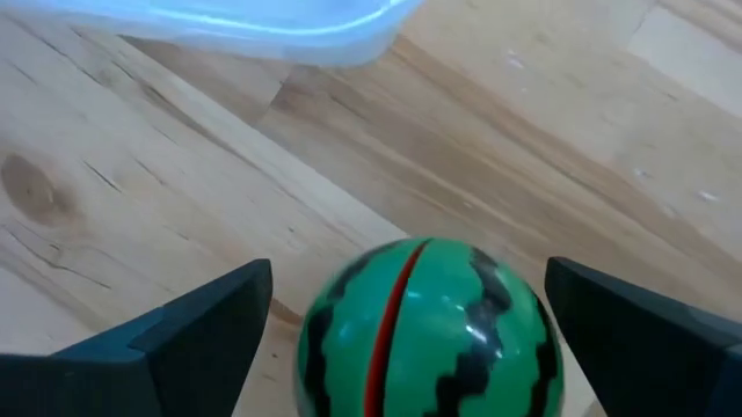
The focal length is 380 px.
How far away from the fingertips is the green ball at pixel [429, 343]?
3.9 cm
